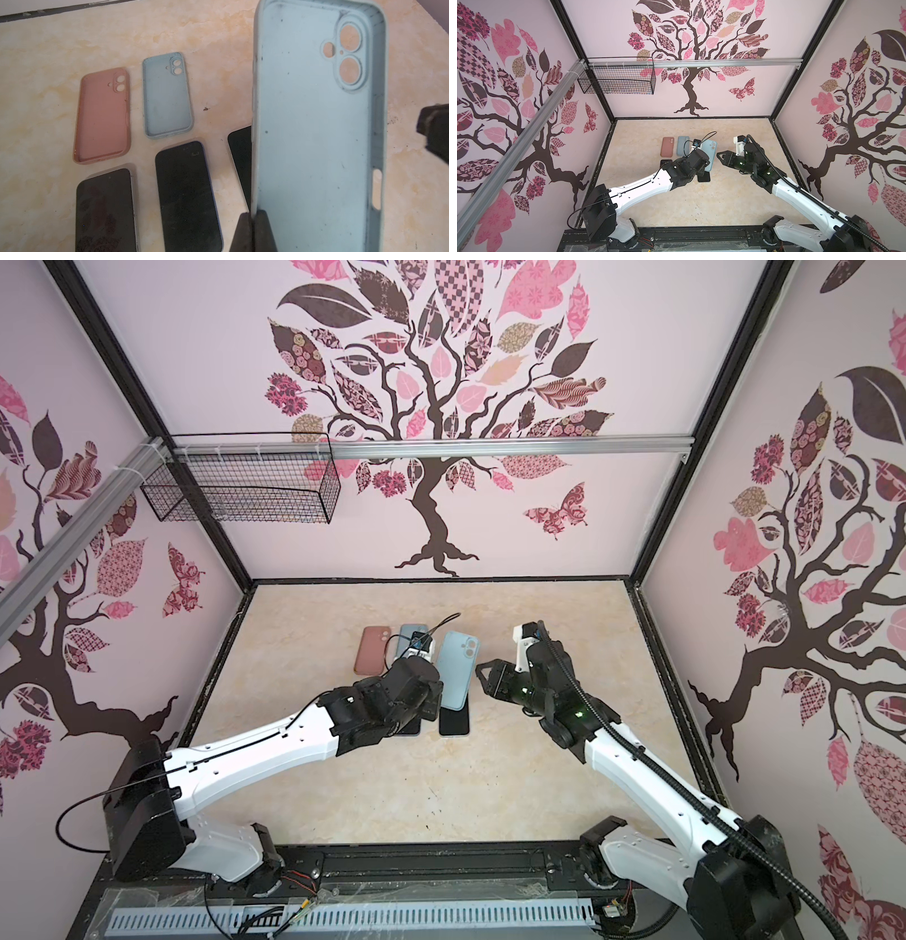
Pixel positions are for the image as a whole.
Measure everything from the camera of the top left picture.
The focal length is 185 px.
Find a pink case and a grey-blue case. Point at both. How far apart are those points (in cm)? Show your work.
Pink case: at (103, 114), depth ≈ 29.9 cm
Grey-blue case: at (166, 97), depth ≈ 32.0 cm
Gap across the image ≈ 9.8 cm
Depth gap = 32.0 − 29.9 = 2.1 cm
Straight-line distance = √(gap across the image² + depth gap²) = √(9.8² + 2.1²) = 10.0 cm
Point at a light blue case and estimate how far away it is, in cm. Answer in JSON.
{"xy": [313, 146], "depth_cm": 10.3}
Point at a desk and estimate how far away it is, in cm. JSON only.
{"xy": [414, 232], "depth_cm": 26.1}
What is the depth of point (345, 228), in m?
0.11
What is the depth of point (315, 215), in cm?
10.1
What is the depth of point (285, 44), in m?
0.10
